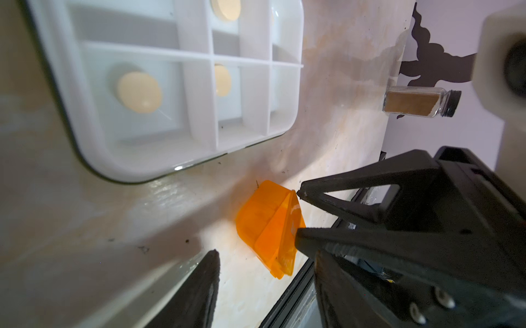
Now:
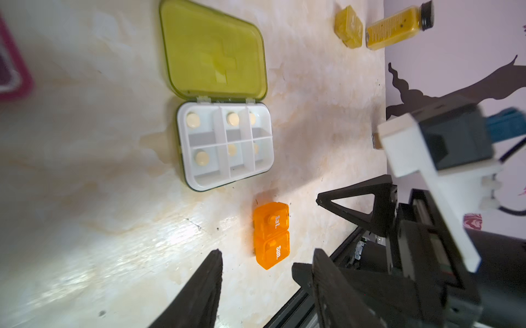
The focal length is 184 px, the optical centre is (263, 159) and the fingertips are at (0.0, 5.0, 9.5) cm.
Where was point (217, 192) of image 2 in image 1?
[187, 176]
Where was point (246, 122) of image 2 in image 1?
[260, 18]
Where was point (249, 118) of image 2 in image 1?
[267, 10]
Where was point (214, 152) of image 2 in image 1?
[172, 79]
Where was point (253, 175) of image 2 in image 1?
[261, 141]
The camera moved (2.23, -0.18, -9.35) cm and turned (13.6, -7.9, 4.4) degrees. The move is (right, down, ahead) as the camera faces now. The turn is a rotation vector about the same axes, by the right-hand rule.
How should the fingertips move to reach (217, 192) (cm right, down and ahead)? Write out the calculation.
Same point in image 1: (187, 176)
Lens distortion: small
Without the rotation = (187, 176) rotated by (-13.6, 7.9, -4.4) degrees = (215, 225)
Parallax in y = 225 − 192 = 33 px
Pixels from centre = 225 − 159 = 66 px
Depth = (focal length × move down − pixels from centre × move ahead) ÷ parallax = (184 × (-0.18) − 66 × (-9.35)) ÷ 33 = (-33.12 − (-617.1)) ÷ 33 = 583.98 ÷ 33 = 17.7 cm
Right of the camera ≈ -4.5 cm
Down from the camera ≈ 3.0 cm
From the fingertips = (right, down, depth) − fingertips = (-4.5, 3.0, 17.7) − (0.0, 5.0, 9.5) = (-4.5, -2.0, 8.2) cm
Is that point where the fingertips would close? no
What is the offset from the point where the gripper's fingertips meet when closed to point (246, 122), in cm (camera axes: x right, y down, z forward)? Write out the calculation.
Same point in image 1: (260, 18)
Lens distortion: small
Without the rotation = (260, 18) rotated by (-13.6, 7.9, -4.4) degrees = (276, 77)
Parallax in y = 77 − 122 = -45 px
Pixels from centre = 77 − 159 = -82 px
Depth = (focal length × move down − pixels from centre × move ahead) ÷ parallax = (184 × (-0.18) − (-82) × (-9.35)) ÷ (-45) = (-33.12 − 766.7) ÷ (-45) = -799.82 ÷ (-45) = 17.8 cm
Right of the camera ≈ -1.6 cm
Down from the camera ≈ -3.4 cm
From the fingertips = (right, down, depth) − fingertips = (-1.6, -3.4, 17.8) − (0.0, 5.0, 9.5) = (-1.6, -8.4, 8.3) cm
Is that point where the fingertips would close? no
